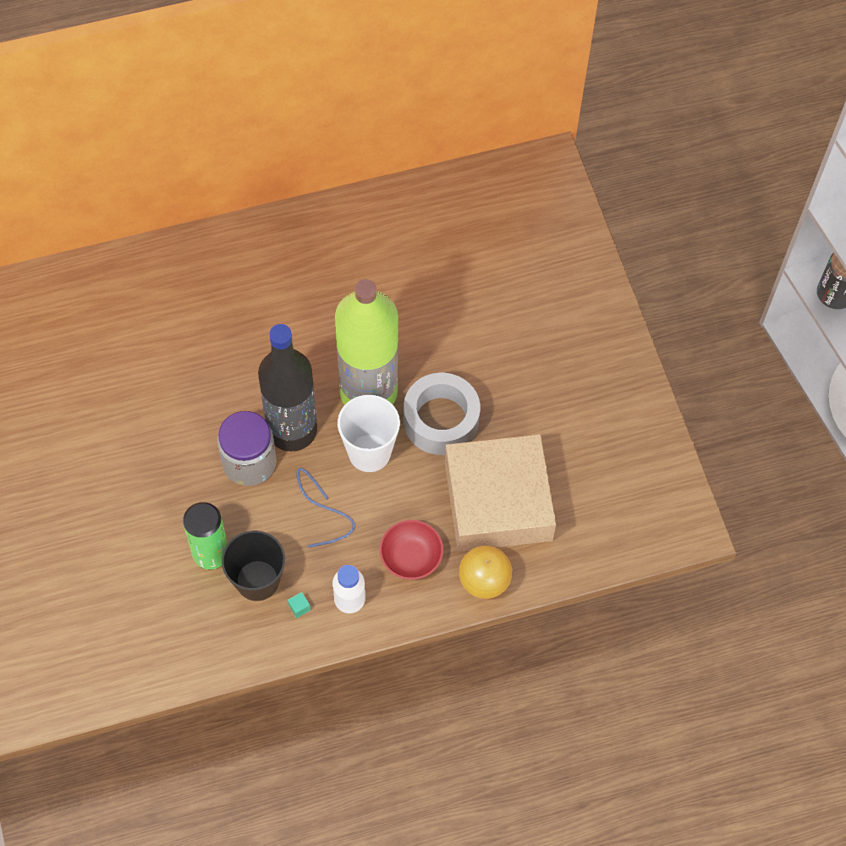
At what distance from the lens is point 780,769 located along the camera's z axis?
3.086m

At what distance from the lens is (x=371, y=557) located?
8.386ft

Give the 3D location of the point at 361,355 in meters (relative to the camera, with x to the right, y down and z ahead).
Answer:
(-0.086, -0.095, 2.474)

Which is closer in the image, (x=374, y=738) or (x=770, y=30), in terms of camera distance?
(x=374, y=738)

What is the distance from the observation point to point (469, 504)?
8.280ft

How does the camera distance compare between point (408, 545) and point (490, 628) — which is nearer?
point (408, 545)

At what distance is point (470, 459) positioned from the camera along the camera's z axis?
8.379 ft

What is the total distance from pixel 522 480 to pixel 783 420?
1004mm

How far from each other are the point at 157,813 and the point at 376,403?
932mm

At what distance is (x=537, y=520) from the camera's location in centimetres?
251.5

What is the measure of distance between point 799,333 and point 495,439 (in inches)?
43.32

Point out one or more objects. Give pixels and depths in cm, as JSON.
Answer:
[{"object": "block", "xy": [299, 605], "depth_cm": 249.8}]

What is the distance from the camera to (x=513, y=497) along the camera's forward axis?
8.300 ft

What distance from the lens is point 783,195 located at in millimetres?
3596

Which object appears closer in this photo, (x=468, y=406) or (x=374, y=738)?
(x=468, y=406)

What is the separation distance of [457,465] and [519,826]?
0.808 metres

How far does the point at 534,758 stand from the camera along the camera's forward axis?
10.131ft

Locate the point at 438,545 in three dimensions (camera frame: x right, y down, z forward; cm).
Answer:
(2.3, 17.7, 254.3)
